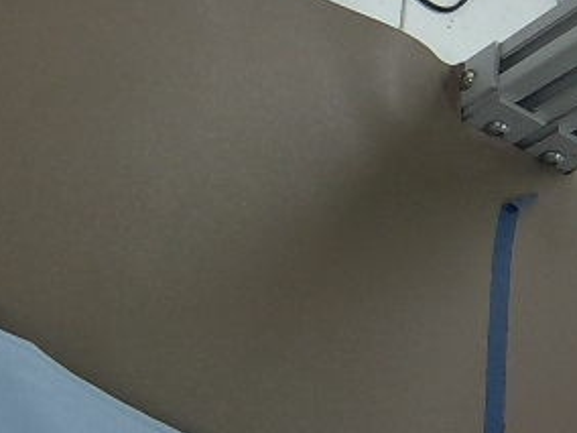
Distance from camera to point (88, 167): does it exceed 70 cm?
no

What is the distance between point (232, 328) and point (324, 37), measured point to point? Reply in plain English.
The real-world distance between point (232, 328) and point (324, 37) is approximately 15 cm.

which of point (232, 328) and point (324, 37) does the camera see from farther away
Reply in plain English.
For point (232, 328) versus point (324, 37), the deeper object is point (324, 37).

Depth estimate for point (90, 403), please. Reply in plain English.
Point (90, 403) sits 30 cm from the camera.

